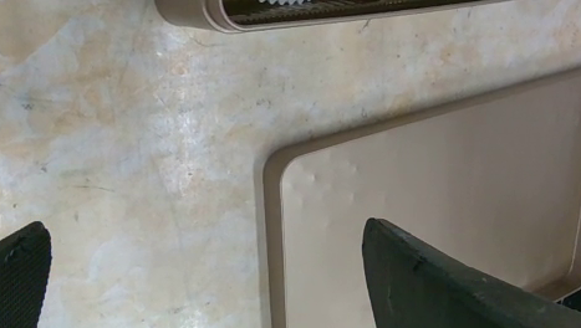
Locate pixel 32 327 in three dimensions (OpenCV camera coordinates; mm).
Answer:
(-63, 40, 124)

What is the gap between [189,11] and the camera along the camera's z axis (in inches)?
8.52

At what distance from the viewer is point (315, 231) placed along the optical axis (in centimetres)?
33.9

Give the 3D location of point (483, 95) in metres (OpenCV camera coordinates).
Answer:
(0.129, -0.047, 0.391)

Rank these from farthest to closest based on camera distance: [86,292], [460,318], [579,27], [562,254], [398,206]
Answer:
1. [562,254]
2. [579,27]
3. [398,206]
4. [86,292]
5. [460,318]

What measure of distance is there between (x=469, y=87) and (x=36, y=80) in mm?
282

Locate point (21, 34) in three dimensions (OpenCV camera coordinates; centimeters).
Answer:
(-11.4, -5.5, 21.3)

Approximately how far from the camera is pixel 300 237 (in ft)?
1.094

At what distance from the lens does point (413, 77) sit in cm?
35.3

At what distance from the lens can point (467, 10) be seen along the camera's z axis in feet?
1.188

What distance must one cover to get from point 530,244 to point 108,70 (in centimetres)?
38.8

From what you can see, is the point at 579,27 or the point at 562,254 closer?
the point at 579,27

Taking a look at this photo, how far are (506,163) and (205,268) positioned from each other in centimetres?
25.2

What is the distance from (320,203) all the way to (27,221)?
171 millimetres

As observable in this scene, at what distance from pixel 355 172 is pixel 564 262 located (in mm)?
286

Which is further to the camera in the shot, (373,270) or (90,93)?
(90,93)

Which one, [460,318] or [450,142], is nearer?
[460,318]

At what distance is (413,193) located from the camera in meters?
0.381

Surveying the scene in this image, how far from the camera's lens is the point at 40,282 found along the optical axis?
130 millimetres

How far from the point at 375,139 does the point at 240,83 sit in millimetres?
105

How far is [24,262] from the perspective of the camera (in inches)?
4.64

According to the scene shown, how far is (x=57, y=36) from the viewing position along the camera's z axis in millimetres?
222

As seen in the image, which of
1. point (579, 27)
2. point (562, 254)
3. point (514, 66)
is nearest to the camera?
point (514, 66)
